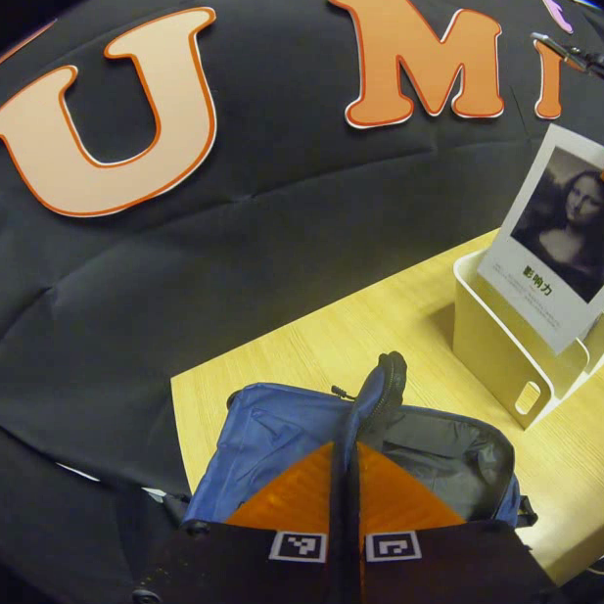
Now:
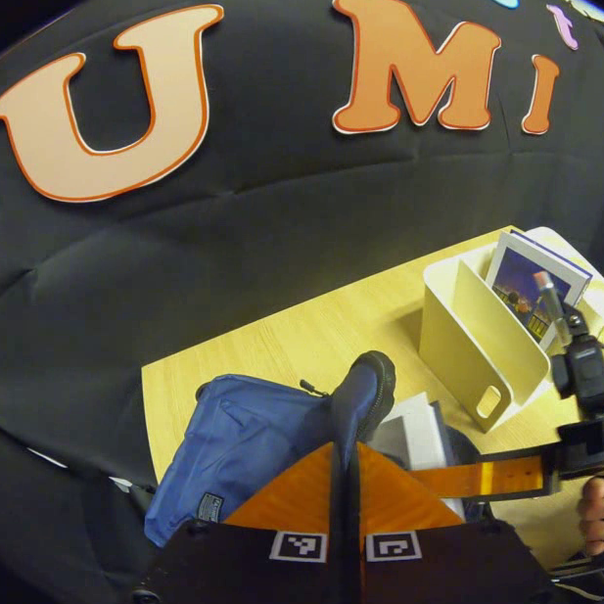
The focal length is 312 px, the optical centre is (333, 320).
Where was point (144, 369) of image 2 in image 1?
[173, 381]
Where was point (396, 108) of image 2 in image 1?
[409, 99]
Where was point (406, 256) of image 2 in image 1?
[433, 251]
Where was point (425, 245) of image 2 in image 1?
[451, 238]
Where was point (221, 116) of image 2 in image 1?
[230, 119]
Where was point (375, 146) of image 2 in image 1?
[392, 139]
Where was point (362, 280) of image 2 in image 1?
[390, 278]
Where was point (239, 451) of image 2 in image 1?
[273, 460]
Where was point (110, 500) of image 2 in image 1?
[144, 511]
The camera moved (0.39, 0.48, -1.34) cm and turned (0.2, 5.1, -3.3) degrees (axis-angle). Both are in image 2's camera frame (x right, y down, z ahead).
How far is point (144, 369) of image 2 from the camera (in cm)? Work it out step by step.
Match in image 1: (173, 381)
Lens distortion: too large to triangulate
Depth by eye ≈ 58.2 cm
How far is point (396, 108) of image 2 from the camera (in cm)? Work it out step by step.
Match in image 1: (409, 99)
Lens distortion: too large to triangulate
Depth by eye ≈ 36.9 cm
